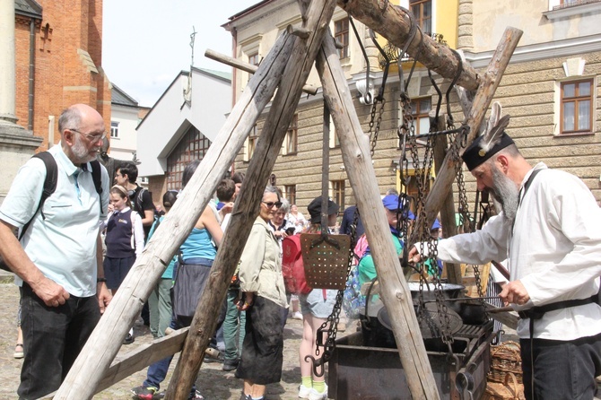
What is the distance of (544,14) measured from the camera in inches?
608

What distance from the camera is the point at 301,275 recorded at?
502cm

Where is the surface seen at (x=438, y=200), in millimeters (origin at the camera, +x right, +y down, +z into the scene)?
(1024, 3, 4266)

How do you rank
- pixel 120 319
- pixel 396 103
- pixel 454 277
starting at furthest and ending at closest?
pixel 396 103
pixel 454 277
pixel 120 319

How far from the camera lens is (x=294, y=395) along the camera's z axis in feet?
16.7

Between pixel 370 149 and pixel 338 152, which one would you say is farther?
pixel 338 152

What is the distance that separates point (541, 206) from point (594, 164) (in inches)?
524

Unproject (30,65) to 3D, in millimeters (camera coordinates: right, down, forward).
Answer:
(-9678, -4815, 20594)

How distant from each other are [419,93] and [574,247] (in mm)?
16180

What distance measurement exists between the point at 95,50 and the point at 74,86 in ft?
9.21

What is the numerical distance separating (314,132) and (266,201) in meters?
16.8

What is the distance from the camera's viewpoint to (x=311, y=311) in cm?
513

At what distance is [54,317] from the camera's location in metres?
3.03

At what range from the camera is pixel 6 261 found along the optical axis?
2861 mm

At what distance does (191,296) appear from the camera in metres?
4.73

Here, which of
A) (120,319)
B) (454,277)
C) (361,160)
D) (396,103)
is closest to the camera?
(120,319)

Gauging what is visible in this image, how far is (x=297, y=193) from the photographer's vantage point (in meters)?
22.7

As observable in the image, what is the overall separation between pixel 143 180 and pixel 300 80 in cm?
3964

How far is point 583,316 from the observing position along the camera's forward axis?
2.77 m

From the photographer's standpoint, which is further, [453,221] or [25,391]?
[453,221]

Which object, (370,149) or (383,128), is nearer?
(370,149)

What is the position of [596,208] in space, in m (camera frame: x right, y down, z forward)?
(1.40, 0.04, 2.71)

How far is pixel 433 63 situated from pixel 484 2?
14366 mm
